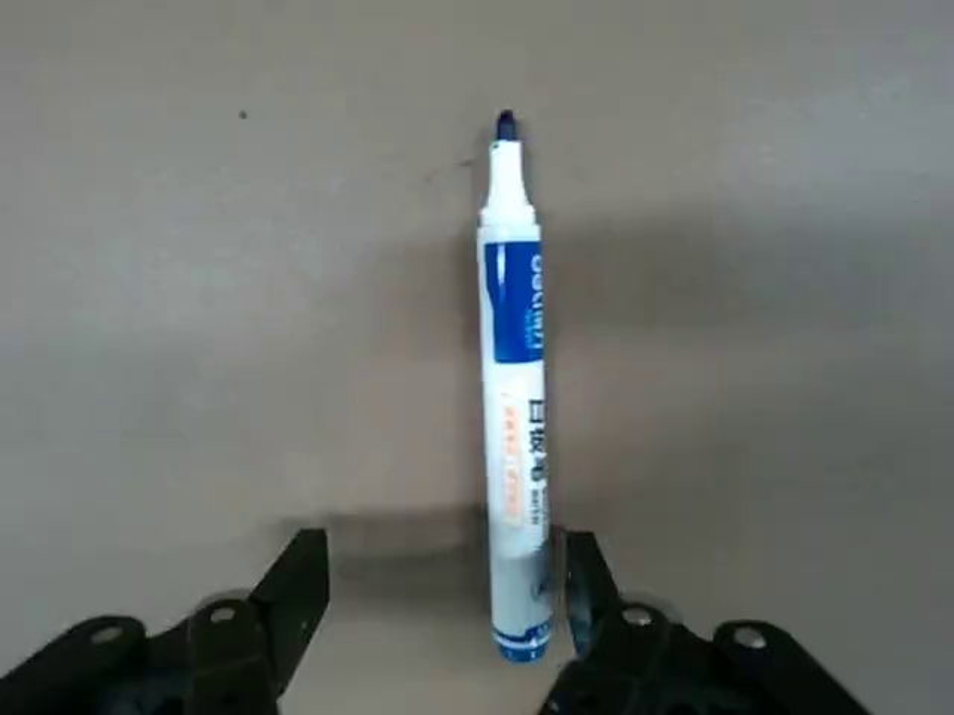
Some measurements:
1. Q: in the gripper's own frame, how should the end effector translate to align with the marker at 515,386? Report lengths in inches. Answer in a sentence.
0.7 inches right and 1.9 inches up should do it.
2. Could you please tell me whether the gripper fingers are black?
Yes, they are black.
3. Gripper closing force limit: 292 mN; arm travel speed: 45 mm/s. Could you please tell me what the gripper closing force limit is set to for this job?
292 mN
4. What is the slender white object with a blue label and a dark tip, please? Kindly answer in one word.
Marker
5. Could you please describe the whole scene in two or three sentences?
A white and blue marker with its dark tip exposed lies on a plain, dull greyish-brown surface. Two black gripper fingers reach in from the bottom of the view, one on each side of the marker's lower end. Soft shadows fall across the surface.
